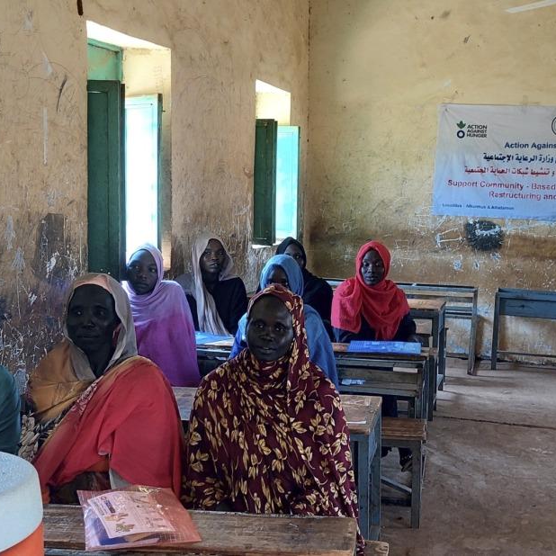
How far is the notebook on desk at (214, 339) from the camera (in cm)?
467.2
